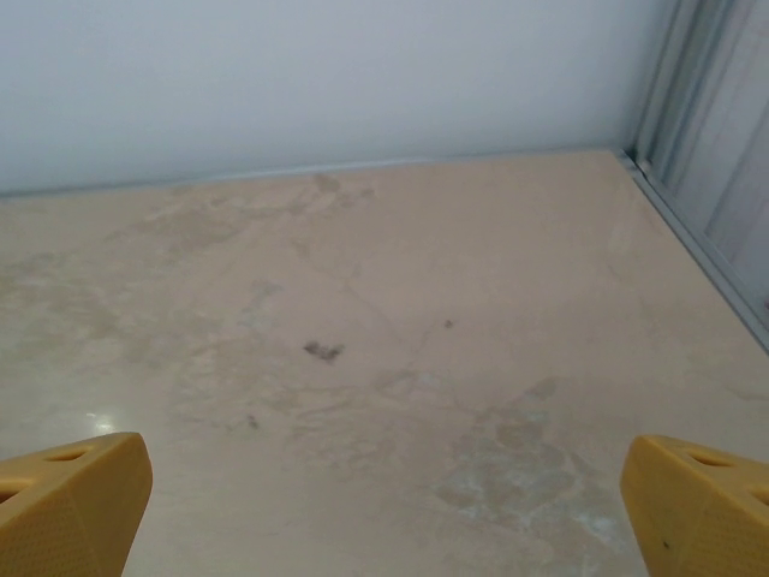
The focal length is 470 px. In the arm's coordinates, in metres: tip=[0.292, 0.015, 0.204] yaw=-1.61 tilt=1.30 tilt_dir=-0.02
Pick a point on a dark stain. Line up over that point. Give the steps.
Dark stain: pixel (327, 354)
Going straight down, the gripper lands: below the picture
Error right in the picture ≈ -0.060 m
Error up in the picture ≈ 0.188 m
Picture right, in the arm's axes = (cos(yaw), sin(yaw)) = (cos(-1.61), sin(-1.61)) = (-0.039, -0.999)
Picture up, in the arm's axes = (-sin(yaw), cos(yaw)) = (0.999, -0.039)
Move = error right × picture right + error up × picture up = -0.060 × (-0.039, -0.999) + 0.188 × (0.999, -0.039) = (0.190, 0.053) m
Goal = tip + move = (0.292, 0.015) + (0.190, 0.053) = (0.482, 0.068) m
Length of the move = √(0.190² + 0.053²) = 0.197 m
Lined up before the move (within 0.02 m)? 0.197 ≥ 0.02, so no
